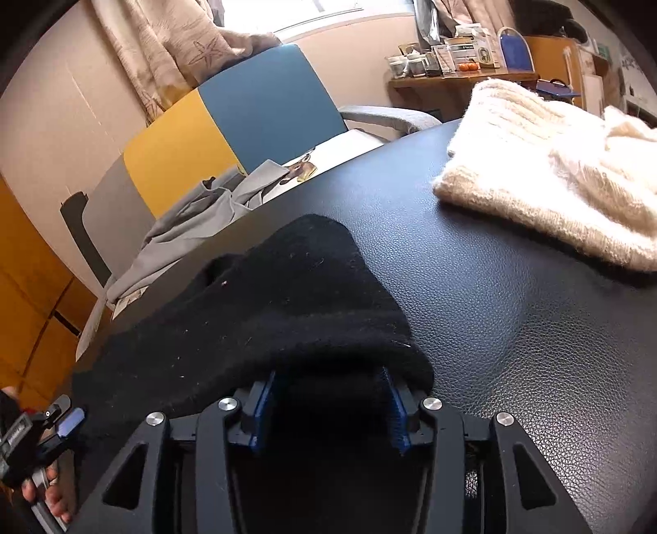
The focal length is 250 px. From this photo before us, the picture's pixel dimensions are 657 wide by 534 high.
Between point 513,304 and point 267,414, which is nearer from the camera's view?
point 267,414

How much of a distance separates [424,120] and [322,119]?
0.44 m

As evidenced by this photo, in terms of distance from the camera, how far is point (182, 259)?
36.7 centimetres

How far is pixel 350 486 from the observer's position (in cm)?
9.3

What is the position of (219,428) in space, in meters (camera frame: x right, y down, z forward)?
(-0.033, 0.043, 0.064)

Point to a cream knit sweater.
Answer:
(554, 185)

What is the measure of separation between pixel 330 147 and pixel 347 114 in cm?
20.6

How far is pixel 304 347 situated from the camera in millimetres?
97

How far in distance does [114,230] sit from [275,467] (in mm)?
1082

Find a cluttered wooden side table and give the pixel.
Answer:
[451,78]

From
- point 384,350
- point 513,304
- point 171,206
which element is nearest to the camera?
point 384,350

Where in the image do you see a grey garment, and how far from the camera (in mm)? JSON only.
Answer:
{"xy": [193, 222], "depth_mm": 663}

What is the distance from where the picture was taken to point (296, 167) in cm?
60.5

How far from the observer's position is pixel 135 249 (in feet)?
2.57

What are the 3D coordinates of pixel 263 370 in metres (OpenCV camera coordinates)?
(-0.026, 0.034, 0.097)

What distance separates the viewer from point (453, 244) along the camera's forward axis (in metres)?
0.16

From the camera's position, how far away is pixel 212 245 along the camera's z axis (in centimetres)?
34.3

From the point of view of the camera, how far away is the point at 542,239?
0.417ft

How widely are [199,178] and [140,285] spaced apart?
1.321ft

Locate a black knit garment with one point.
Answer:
(267, 295)
